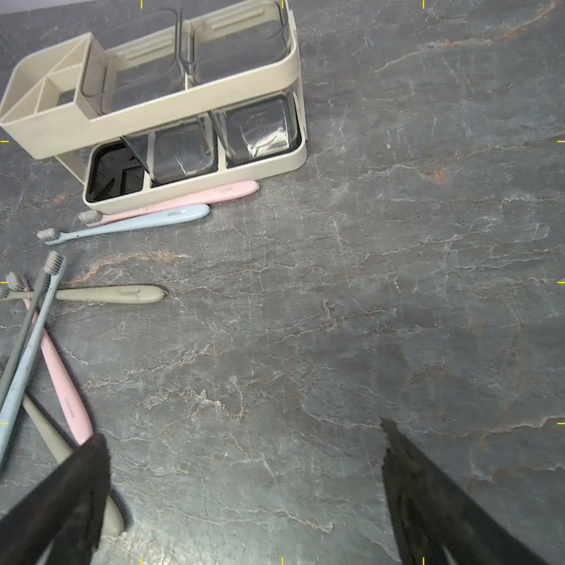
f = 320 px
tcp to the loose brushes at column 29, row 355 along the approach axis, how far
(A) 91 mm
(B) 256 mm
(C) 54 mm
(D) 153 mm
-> D
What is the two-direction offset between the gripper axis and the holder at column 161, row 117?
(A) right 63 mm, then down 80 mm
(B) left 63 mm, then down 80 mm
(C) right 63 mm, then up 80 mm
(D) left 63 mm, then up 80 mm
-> D
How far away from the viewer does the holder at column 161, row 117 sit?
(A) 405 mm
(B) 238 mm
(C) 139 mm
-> B
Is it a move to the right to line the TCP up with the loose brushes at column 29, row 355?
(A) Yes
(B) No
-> B
